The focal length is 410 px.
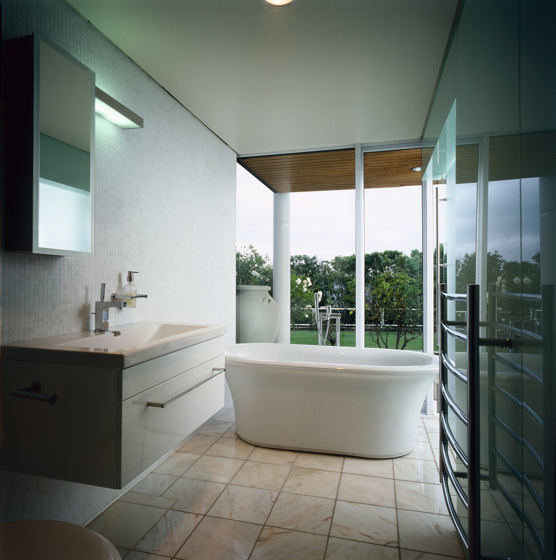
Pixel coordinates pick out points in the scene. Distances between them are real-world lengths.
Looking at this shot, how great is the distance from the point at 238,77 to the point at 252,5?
72cm

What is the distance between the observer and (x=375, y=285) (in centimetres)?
408

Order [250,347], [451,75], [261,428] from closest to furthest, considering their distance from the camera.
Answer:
1. [451,75]
2. [261,428]
3. [250,347]

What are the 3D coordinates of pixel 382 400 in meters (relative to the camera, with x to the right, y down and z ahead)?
(0.71, 0.82, 2.82)

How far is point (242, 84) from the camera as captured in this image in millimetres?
2828

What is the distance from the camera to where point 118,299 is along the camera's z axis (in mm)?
2295

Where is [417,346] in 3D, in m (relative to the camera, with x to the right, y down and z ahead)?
(1.32, 0.62, 3.90)

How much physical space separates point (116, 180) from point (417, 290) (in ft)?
9.35

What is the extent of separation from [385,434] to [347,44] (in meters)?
2.49

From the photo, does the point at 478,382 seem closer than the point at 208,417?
Yes

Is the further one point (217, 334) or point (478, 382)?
point (217, 334)

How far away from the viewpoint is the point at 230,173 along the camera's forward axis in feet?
13.5

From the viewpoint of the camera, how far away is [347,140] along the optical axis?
3.98 metres

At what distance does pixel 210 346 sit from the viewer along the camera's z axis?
2250 millimetres

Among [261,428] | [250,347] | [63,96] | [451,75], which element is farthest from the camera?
[250,347]

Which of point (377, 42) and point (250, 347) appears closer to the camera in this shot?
point (377, 42)

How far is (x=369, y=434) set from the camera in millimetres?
2871

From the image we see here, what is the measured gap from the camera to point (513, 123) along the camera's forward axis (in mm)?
1176

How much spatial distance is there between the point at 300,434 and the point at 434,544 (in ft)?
3.93

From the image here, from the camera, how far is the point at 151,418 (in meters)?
1.70

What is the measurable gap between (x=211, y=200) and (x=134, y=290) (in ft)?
4.94

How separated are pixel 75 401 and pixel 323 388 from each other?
1.77 meters

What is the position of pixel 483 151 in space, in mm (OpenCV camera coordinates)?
(728, -455, 1463)
